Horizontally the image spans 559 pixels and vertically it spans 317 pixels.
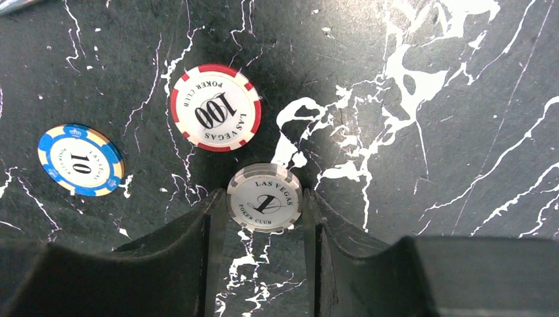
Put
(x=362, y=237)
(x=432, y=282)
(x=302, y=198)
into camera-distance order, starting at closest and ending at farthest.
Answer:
1. (x=432, y=282)
2. (x=362, y=237)
3. (x=302, y=198)

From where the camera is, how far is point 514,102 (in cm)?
12.5

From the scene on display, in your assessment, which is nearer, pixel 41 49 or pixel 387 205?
pixel 41 49

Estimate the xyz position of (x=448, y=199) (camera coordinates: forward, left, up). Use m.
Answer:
(0.152, -0.090, -0.020)

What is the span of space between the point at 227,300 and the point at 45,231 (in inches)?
4.71

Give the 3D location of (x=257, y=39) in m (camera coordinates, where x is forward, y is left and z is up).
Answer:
(0.114, 0.009, 0.049)

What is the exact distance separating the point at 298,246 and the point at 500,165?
11.4 cm

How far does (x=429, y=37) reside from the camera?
0.113 meters

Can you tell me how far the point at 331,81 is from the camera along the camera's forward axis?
0.122 m

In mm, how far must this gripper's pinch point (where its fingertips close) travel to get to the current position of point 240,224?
20

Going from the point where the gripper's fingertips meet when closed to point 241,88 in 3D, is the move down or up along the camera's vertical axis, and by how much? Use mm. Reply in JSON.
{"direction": "up", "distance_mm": 48}

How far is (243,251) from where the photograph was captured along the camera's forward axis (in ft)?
0.569

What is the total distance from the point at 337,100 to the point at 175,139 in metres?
0.078

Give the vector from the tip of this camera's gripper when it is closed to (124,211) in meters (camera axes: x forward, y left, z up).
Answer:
(0.010, 0.079, -0.010)

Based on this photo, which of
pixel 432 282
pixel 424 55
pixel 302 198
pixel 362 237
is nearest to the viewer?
pixel 432 282

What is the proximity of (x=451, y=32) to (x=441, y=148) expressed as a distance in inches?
2.06

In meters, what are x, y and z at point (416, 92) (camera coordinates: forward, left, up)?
(0.124, -0.060, 0.030)

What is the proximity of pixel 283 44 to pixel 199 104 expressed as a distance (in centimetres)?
4.4

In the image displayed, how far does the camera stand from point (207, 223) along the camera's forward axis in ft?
0.318

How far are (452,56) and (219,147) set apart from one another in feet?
0.354

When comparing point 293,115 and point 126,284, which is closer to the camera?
point 126,284

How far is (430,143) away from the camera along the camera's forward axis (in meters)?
0.136

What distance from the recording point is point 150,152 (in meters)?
0.140

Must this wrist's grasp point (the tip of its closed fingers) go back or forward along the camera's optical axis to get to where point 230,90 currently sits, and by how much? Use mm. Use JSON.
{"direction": "back", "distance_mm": 28}

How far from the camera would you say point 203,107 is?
126 millimetres

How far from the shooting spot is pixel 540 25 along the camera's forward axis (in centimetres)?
11.0

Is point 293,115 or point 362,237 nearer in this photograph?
point 362,237
